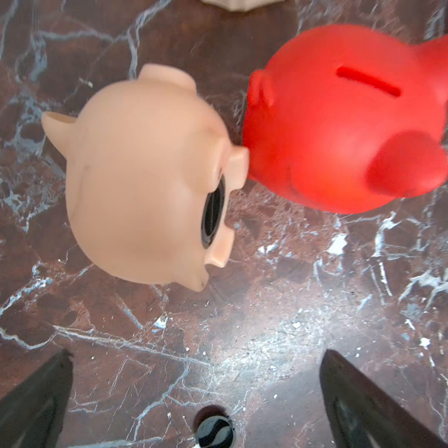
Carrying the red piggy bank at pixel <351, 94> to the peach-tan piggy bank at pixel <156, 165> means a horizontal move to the left in the frame.
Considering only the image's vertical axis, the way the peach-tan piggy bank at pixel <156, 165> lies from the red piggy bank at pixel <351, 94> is down.
